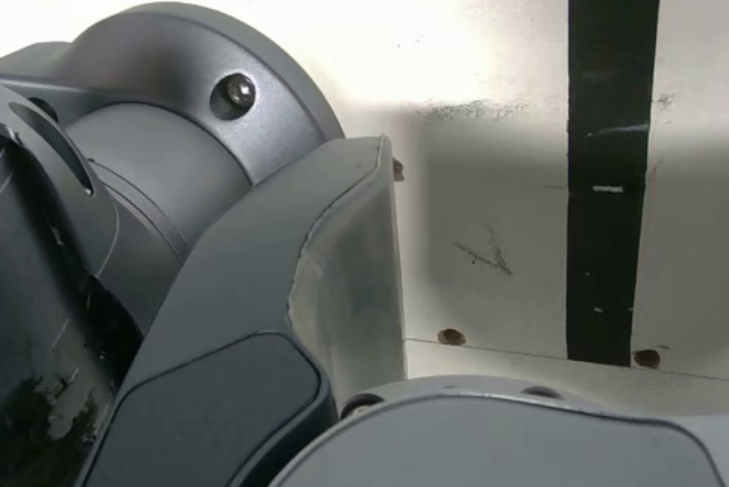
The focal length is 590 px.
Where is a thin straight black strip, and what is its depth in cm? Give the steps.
Position in the image: (610, 106)
Opposite edges: (569, 101), (650, 107)
Size in pixels = sqrt((650 - 569)**2 + (107 - 101)**2) = 81 px
Physical size ~ 2.0 cm
Depth = focal length * physical size / size in pixels = 590 * 2.0 / 81 = 14.6 cm
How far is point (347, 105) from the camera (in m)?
0.172
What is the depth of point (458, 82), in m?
0.158
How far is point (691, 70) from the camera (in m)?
0.139
